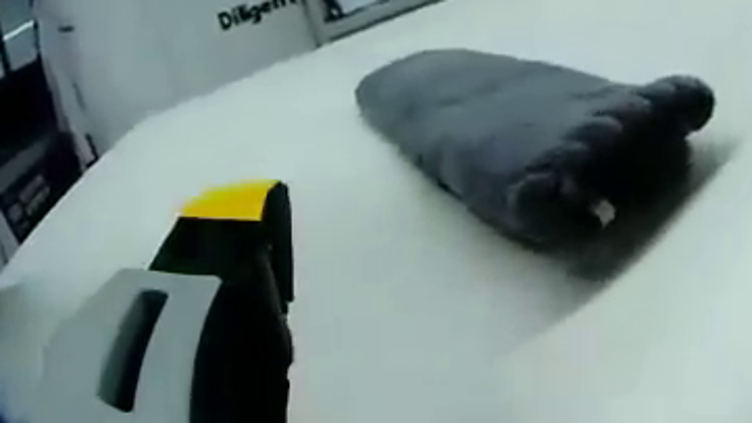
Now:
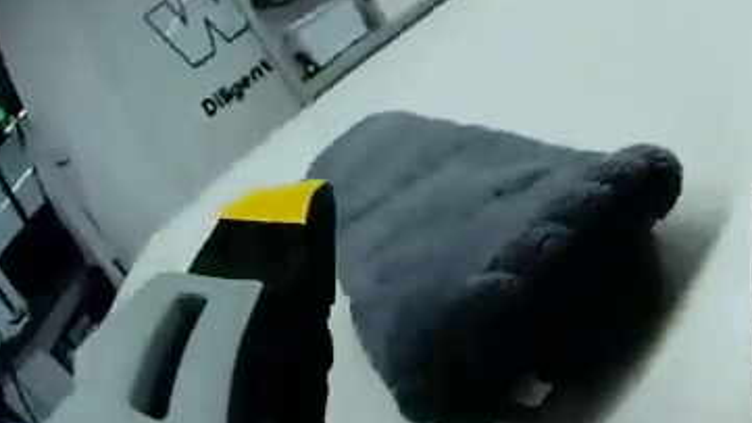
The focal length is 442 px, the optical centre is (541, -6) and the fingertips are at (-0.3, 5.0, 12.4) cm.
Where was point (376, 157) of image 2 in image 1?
[441, 75]
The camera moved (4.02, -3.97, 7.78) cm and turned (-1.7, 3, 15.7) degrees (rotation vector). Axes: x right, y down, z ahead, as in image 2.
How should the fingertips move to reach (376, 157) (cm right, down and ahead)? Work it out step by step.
In image 1: (441, 75)
Lens distortion: too large to triangulate
Estimated depth ~ 28.8 cm
Right of the camera ~ -12.0 cm
Down from the camera ~ 11.8 cm
Offset = (right, down, depth) - fingertips = (-12.0, 11.8, 28.8) - (-0.3, 5.0, 12.4) = (-11.7, 6.8, 16.4) cm
Between the fingers? no
